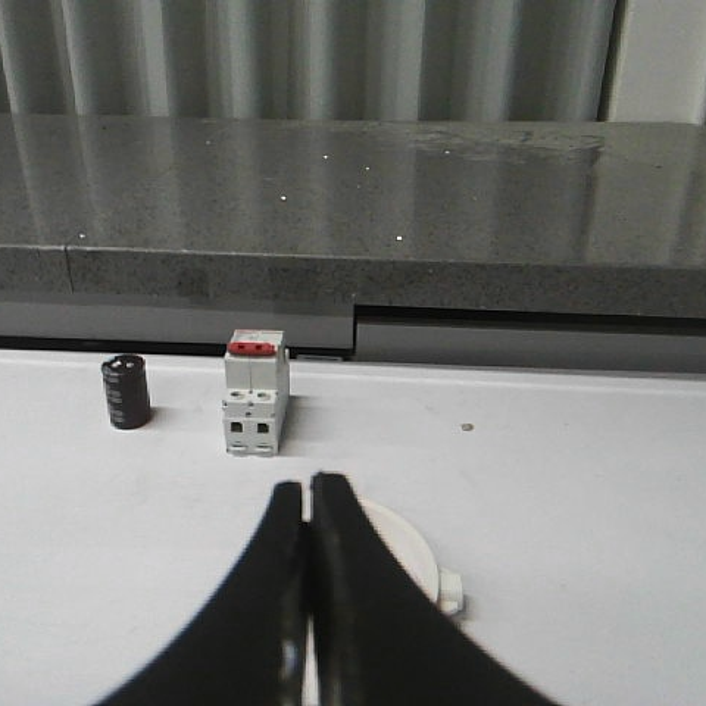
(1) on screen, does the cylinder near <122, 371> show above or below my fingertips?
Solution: above
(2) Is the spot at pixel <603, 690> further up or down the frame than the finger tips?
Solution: down
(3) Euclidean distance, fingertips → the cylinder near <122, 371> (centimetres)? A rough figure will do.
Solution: 41 cm
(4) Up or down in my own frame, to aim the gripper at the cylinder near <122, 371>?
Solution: down
